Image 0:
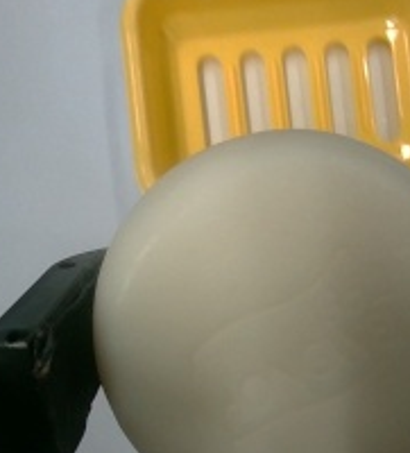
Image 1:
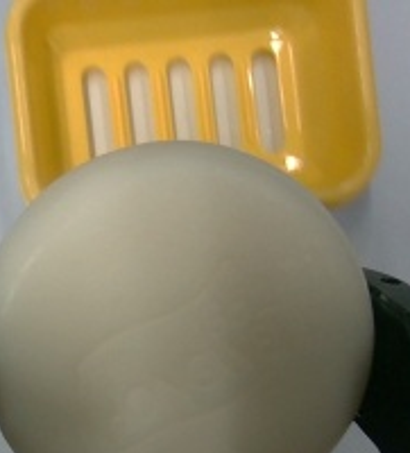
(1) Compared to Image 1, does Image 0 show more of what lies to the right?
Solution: no
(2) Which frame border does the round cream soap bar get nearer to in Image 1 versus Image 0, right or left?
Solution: left
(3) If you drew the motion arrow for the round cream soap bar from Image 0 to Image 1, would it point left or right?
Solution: left
